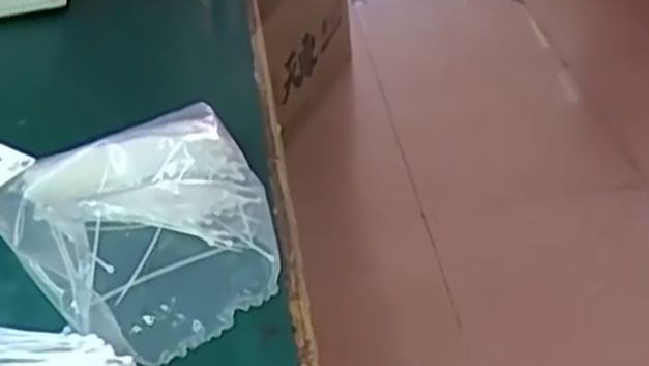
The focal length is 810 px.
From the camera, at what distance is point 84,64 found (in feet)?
2.901

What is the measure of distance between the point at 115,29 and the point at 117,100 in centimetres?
8.4

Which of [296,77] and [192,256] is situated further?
[296,77]

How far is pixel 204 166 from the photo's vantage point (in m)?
0.578

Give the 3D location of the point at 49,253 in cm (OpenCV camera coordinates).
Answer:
(-18.2, 4.7, 54.4)

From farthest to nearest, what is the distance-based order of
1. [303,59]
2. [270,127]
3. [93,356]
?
1. [303,59]
2. [270,127]
3. [93,356]

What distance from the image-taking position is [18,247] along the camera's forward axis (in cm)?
54.6

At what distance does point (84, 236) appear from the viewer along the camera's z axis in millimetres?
575

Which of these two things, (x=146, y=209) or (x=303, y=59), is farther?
(x=303, y=59)

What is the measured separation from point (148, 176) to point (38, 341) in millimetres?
143

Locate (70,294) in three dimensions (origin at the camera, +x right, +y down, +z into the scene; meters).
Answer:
(-0.161, 0.071, 0.520)

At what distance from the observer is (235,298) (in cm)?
52.3

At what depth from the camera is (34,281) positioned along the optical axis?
0.537 metres

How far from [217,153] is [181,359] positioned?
17.2 centimetres

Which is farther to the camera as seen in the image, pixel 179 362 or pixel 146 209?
pixel 146 209

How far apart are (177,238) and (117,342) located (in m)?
0.102

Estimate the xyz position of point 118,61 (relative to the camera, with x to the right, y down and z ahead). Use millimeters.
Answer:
(-216, -127, 865)

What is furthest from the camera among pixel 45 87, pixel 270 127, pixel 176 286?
pixel 45 87

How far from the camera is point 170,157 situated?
0.591 meters

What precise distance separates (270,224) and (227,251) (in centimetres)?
3.4

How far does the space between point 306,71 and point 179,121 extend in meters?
1.218

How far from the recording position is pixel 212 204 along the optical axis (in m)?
0.576

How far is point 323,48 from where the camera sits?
6.489 ft
